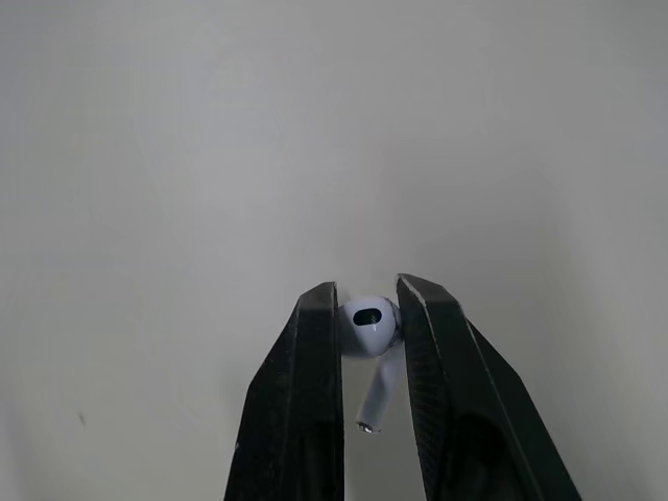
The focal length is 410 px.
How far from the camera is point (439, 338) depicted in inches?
2.73

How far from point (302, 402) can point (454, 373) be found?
2.4 cm

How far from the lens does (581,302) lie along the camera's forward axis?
0.385 feet

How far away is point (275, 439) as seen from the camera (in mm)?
60

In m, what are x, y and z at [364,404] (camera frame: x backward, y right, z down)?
(-0.098, 0.007, 0.037)

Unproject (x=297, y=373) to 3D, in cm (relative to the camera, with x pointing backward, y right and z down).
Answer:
(-6.7, -0.6, 2.0)

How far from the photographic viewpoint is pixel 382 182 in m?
0.12

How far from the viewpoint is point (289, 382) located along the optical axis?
66mm

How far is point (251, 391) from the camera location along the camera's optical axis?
0.07 metres

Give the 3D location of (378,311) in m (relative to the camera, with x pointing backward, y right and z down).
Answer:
(-0.092, 0.010, 0.014)

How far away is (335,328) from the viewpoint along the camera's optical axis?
0.245 ft

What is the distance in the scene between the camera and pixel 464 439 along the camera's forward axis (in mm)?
61

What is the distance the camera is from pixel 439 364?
6.6cm

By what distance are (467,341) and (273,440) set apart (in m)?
0.04
